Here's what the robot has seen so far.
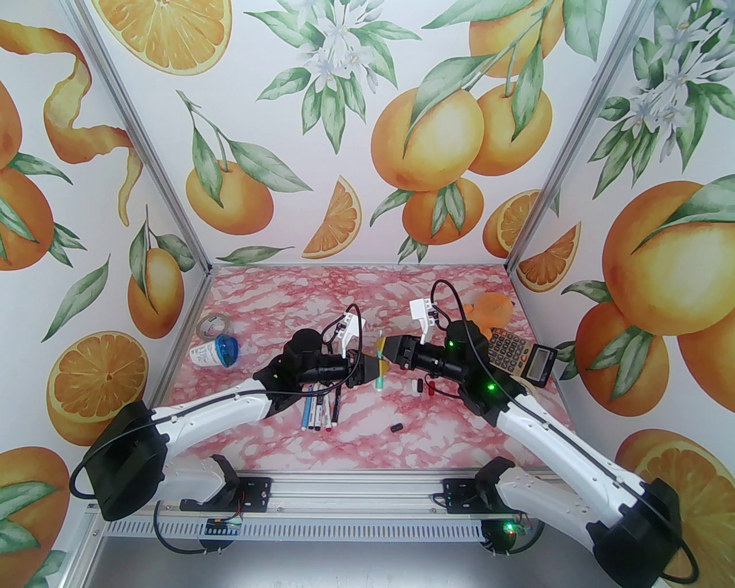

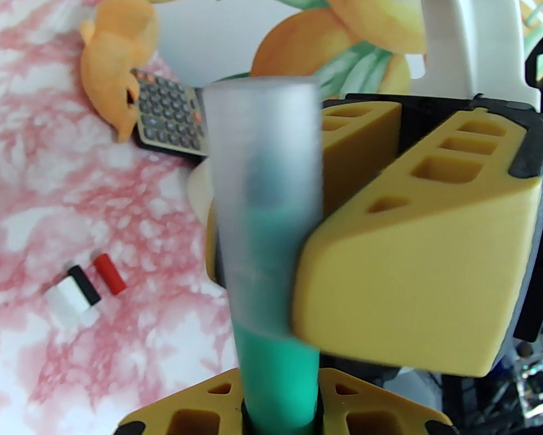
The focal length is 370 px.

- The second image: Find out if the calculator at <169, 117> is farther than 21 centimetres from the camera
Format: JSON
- {"answer": true}
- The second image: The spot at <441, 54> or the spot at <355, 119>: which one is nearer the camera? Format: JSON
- {"answer": "spot at <355, 119>"}
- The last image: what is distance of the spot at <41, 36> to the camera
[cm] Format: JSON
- {"answer_cm": 36.3}
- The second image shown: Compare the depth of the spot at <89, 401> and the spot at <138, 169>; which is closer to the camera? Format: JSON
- {"answer": "spot at <89, 401>"}
